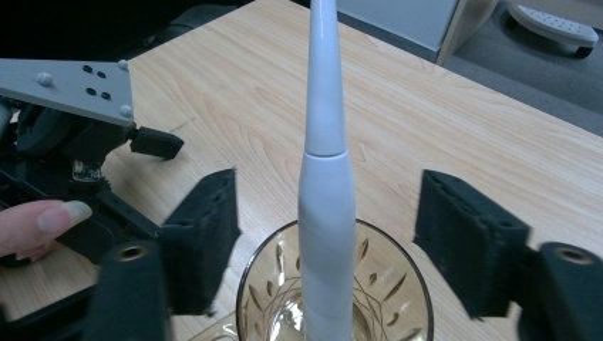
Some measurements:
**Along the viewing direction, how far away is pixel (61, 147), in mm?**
166

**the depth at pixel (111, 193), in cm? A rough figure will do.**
20

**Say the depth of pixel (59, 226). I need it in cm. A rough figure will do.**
16

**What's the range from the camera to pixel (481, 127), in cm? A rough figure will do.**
32

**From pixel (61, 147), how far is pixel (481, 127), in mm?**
354

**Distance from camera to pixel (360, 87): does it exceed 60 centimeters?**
Nope.

